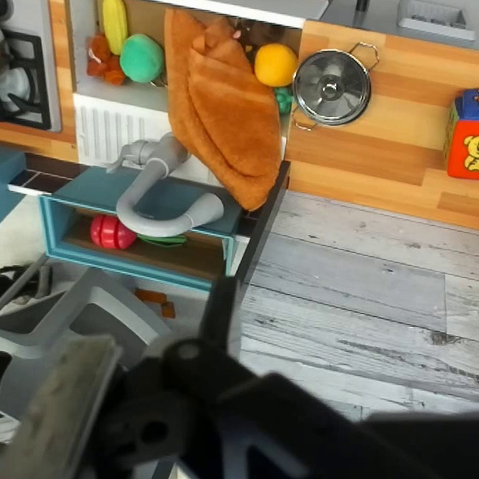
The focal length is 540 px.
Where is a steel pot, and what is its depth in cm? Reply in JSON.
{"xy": [331, 82], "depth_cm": 69.2}
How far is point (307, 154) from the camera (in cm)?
79.7
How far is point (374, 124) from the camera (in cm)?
74.9
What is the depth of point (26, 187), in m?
0.889
